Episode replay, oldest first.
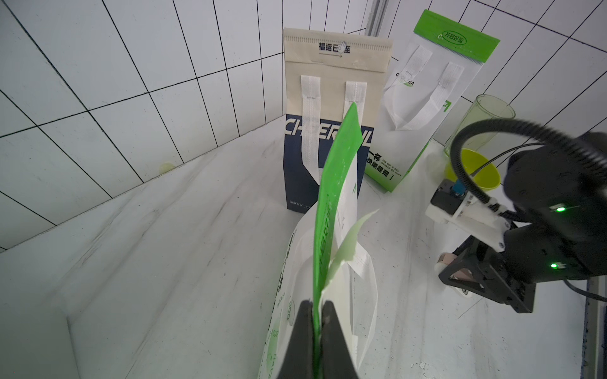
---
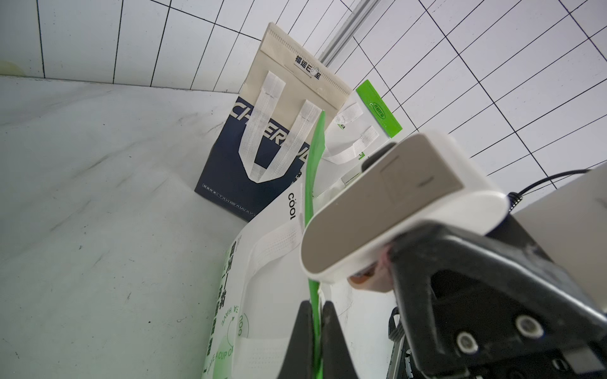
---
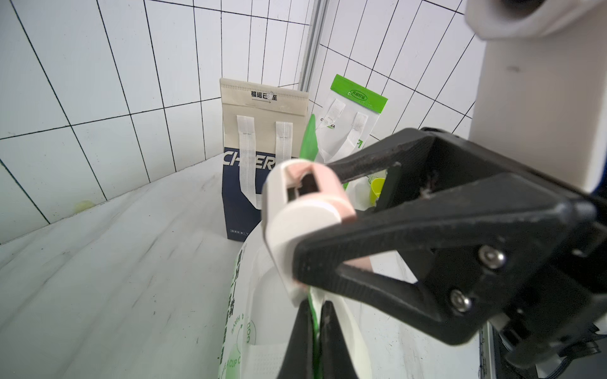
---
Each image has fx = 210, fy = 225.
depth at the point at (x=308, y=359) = 63 mm
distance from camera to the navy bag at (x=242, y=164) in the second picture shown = 310 mm
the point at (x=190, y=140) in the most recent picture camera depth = 500 mm
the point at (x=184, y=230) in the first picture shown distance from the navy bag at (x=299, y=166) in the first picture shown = 215 mm
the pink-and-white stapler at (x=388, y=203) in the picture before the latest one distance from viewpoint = 63 mm
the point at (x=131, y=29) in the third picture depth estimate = 324 mm
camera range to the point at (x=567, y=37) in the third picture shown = 66 mm
